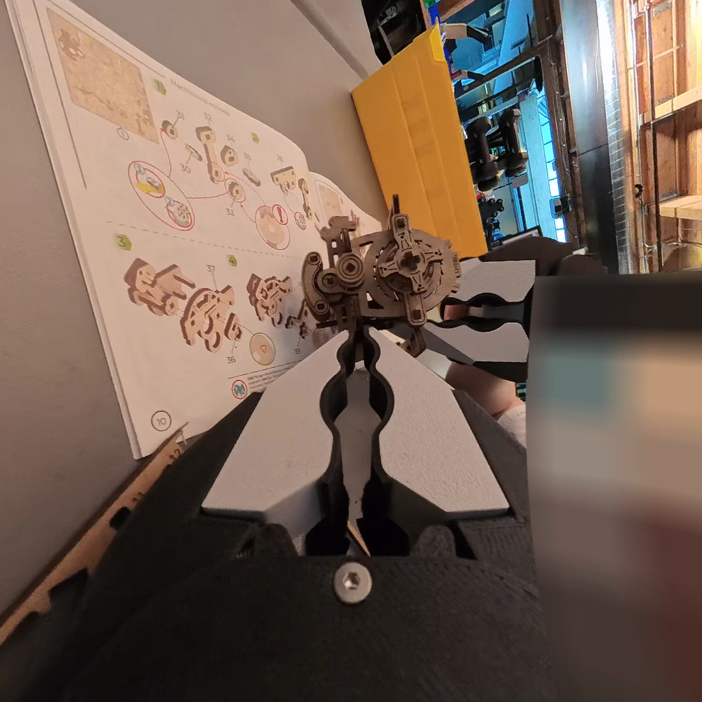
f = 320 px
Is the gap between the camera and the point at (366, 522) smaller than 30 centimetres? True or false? true
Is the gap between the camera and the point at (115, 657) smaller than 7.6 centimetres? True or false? true
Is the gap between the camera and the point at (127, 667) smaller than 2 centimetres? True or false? false
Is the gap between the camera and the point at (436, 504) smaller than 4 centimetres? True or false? false
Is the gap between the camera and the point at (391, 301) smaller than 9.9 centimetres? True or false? false
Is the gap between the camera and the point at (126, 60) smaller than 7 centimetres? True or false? false
